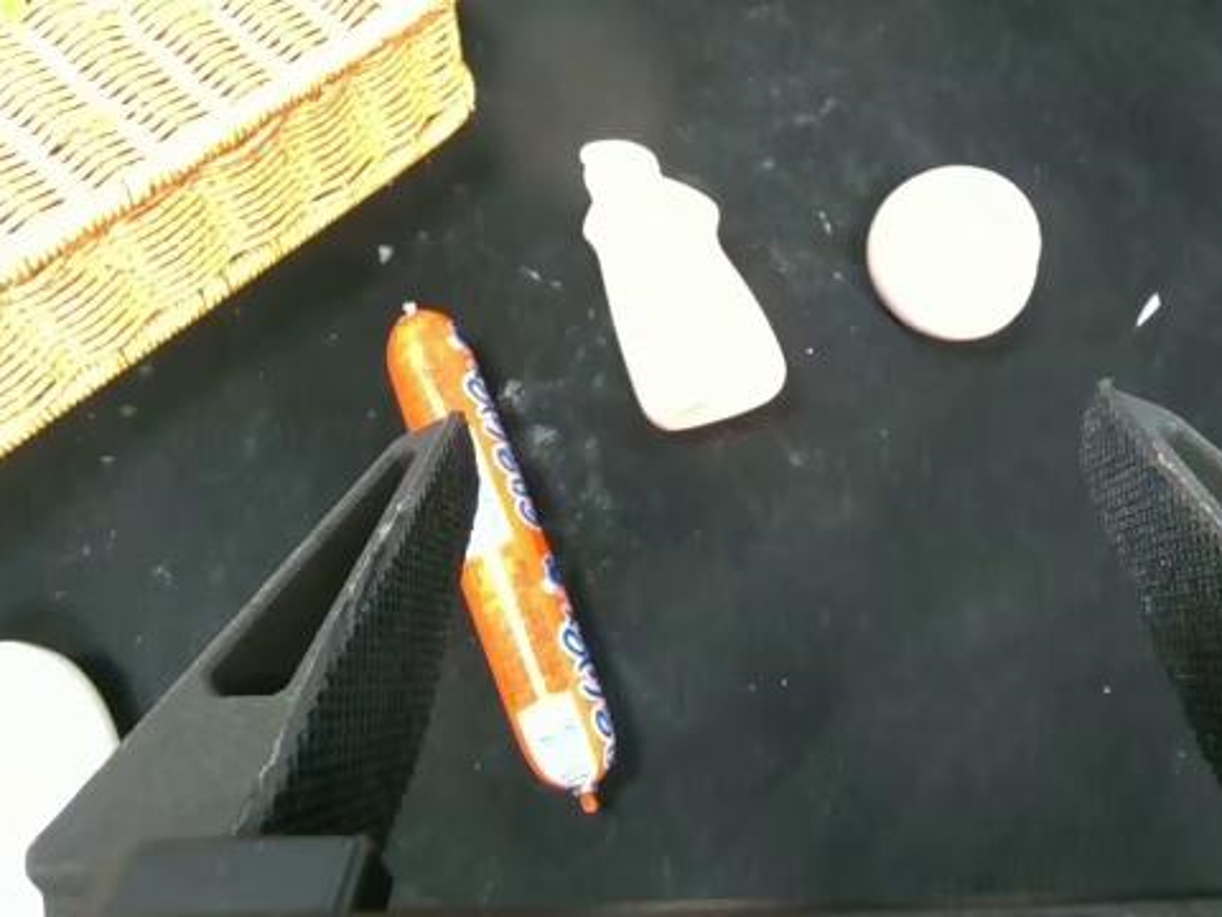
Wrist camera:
For my lab report, what is the width of the pale round bun at (955, 250)?
1) 0.04 m 2) 0.07 m 3) 0.02 m 4) 0.03 m
2) 0.07 m
Camera-wise, the orange sausage at (497, 574) or the pink bottle at (675, 322), which is closer?
1) the orange sausage 2) the pink bottle
1) the orange sausage
